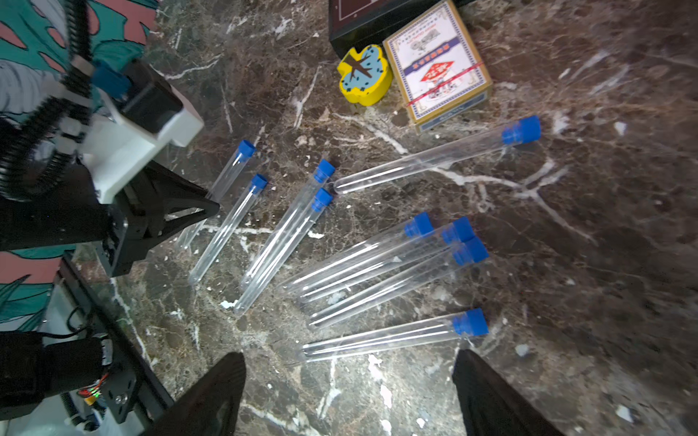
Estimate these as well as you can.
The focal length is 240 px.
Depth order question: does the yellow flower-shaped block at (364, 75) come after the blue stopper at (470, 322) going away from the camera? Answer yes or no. Yes
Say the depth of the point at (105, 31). ~49.0 cm
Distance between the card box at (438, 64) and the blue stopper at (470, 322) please ~18.3 cm
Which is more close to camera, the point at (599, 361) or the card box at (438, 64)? The point at (599, 361)
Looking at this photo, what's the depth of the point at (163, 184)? ~23.1 cm
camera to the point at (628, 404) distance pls ~13.5 cm
